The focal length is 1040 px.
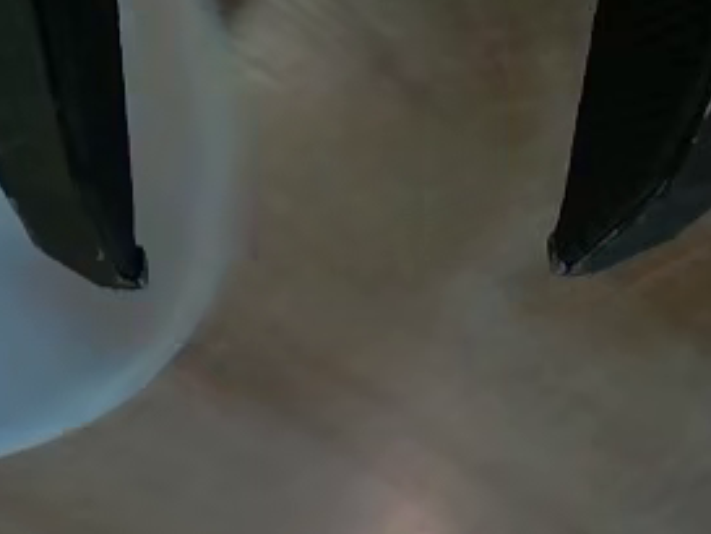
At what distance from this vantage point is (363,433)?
259 millimetres

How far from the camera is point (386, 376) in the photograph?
0.802ft

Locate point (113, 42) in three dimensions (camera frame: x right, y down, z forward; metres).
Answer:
(-0.021, -0.019, 0.092)

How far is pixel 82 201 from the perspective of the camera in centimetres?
8.8

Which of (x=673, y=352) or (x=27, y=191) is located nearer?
(x=27, y=191)

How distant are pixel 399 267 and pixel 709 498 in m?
0.116

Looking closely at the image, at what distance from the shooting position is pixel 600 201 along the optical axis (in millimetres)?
104

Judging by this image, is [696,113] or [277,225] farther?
[277,225]

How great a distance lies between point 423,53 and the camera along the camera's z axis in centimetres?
19.0

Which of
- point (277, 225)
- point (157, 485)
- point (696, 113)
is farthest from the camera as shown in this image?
point (157, 485)

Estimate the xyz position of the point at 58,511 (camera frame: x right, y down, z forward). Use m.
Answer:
(-0.083, 0.068, 0.281)

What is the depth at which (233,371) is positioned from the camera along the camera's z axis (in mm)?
243

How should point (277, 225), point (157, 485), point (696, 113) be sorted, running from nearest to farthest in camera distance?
point (696, 113), point (277, 225), point (157, 485)

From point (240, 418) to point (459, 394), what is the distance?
53 millimetres

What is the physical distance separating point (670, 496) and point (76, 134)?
230 millimetres

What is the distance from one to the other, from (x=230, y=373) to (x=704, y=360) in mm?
109

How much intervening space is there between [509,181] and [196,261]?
0.238 feet

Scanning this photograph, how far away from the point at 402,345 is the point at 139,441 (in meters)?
0.074

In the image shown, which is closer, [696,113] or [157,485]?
[696,113]

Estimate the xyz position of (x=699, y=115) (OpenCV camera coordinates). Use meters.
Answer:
(0.027, -0.011, 0.086)

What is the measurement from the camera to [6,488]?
27.4 cm

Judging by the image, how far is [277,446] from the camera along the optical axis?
26.2cm

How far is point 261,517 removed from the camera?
0.282 metres
